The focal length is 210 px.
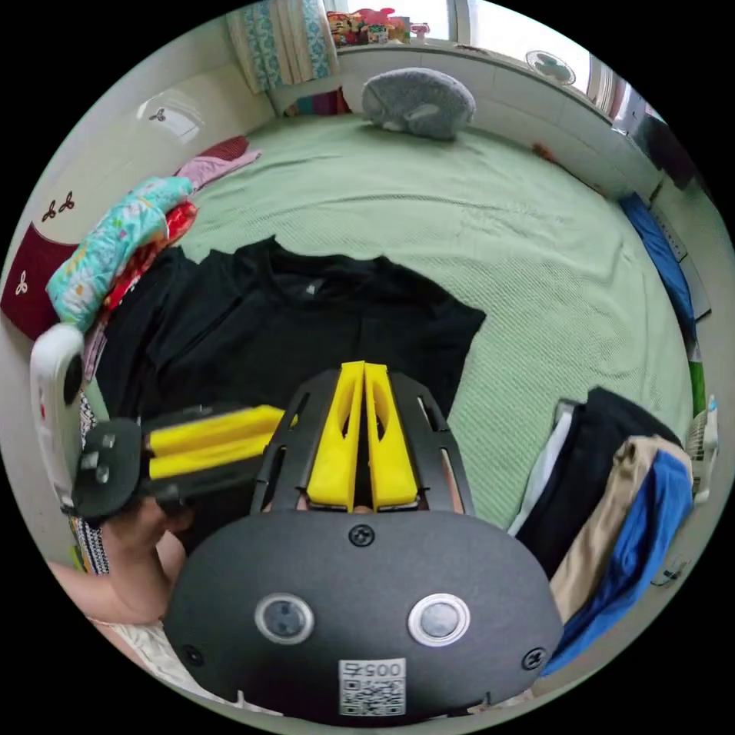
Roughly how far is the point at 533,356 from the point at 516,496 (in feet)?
0.540

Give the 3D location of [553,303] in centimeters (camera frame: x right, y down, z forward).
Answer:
(27.0, -9.4, 23.2)

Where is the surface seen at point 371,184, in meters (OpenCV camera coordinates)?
(0.007, -0.375, 0.344)

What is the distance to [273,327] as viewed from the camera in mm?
255

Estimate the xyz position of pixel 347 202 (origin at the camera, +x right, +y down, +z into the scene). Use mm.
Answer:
(-38, -302, 324)

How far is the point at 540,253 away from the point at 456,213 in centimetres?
16.2

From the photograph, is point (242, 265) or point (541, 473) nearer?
point (541, 473)

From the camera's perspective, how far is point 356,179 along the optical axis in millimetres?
355

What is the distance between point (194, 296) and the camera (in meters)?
0.276

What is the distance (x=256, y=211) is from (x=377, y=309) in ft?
1.221

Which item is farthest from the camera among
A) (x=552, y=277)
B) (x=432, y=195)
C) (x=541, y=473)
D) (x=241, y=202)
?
(x=241, y=202)

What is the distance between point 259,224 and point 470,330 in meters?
0.414

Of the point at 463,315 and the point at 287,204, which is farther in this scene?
the point at 287,204

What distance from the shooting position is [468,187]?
342mm

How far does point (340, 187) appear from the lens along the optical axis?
1.137ft

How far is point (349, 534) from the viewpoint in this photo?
44mm

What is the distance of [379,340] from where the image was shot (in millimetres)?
241

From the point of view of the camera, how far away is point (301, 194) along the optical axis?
0.350 metres

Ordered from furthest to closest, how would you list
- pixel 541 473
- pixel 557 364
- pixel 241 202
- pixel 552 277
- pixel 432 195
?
1. pixel 241 202
2. pixel 432 195
3. pixel 552 277
4. pixel 557 364
5. pixel 541 473

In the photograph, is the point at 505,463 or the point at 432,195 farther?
the point at 432,195

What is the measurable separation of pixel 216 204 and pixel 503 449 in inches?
32.41

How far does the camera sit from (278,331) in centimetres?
25.2

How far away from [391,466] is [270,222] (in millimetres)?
444
